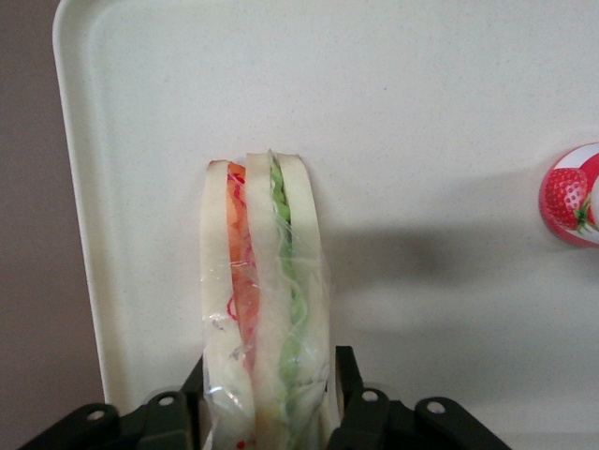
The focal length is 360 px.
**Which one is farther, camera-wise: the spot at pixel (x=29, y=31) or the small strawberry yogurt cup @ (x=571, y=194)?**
spot at pixel (x=29, y=31)

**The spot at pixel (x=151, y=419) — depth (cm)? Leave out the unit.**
10.4

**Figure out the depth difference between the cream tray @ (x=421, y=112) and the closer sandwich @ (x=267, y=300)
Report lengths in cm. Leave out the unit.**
5.2

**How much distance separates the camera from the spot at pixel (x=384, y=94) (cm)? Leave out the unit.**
17.6

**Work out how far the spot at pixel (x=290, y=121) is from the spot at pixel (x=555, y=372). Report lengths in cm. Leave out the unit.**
19.2

